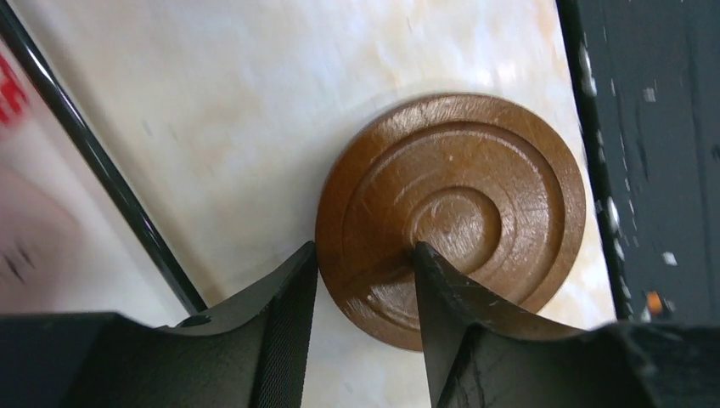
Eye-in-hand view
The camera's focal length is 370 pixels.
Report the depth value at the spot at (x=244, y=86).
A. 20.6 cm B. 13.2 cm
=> B
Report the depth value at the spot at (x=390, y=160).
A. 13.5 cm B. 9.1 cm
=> A
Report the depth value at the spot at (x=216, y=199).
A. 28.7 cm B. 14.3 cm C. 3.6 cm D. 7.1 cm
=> B
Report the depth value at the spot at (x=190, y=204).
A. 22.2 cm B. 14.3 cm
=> B
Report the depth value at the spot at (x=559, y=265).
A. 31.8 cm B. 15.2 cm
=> B
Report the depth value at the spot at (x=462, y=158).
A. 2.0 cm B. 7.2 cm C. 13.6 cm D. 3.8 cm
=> C
